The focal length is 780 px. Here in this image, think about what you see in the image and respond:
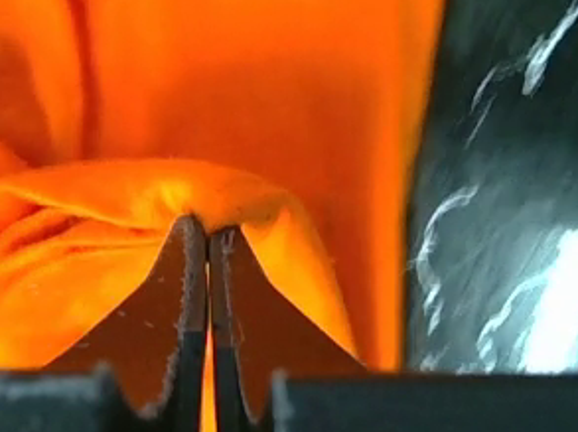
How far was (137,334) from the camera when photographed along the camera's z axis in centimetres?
9.0

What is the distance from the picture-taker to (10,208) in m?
0.185

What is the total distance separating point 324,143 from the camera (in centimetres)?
19.4

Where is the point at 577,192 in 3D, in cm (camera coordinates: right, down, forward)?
(6.6, -0.6, 18.6)

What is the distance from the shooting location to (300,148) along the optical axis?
0.643ft

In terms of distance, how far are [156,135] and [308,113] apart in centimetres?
4.3

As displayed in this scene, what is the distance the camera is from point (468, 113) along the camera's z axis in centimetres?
18.8

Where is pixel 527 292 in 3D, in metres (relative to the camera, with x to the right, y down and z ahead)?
(0.058, 0.018, 0.200)

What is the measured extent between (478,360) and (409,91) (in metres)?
0.074

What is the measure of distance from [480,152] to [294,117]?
0.046 metres

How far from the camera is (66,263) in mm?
180

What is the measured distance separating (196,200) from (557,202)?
89 millimetres

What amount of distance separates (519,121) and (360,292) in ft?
0.193

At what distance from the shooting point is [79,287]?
0.597 feet

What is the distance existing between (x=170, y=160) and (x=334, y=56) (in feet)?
0.168

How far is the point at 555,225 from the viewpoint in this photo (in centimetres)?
19.1

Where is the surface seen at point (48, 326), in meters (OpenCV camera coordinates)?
(-0.059, 0.027, 0.189)

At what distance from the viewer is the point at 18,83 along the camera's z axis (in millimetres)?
218
